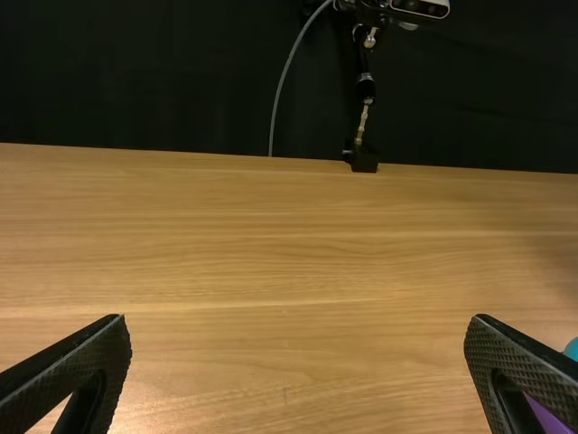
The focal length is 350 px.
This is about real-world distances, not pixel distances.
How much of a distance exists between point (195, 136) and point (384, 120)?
37.1 centimetres

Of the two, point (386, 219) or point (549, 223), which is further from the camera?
point (549, 223)

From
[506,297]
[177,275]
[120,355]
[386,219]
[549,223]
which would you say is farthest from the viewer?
[549,223]

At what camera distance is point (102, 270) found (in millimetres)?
326

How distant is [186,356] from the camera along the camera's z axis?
262mm

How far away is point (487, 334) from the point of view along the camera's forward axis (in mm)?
74

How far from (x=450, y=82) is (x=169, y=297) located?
660 millimetres

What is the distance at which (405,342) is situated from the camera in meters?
0.301

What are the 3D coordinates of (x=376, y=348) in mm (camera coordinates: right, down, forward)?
(70, 110, 292)

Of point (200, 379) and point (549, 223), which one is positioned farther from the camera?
point (549, 223)

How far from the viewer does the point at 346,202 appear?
51.2cm

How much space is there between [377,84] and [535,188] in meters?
0.359

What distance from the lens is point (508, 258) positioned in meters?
0.440

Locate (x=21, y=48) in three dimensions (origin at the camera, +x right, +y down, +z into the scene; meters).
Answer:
(-0.414, -0.256, 0.536)

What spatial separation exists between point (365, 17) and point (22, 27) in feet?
1.659

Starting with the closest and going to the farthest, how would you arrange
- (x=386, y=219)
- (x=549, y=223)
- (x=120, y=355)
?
(x=120, y=355) < (x=386, y=219) < (x=549, y=223)

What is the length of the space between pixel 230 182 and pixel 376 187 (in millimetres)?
231

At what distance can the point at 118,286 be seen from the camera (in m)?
0.312

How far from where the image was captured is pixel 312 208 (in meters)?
0.482

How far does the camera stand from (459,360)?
0.958ft

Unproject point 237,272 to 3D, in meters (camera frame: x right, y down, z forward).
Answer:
(-0.053, 0.057, 0.350)

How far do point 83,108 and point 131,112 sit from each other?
0.077 meters
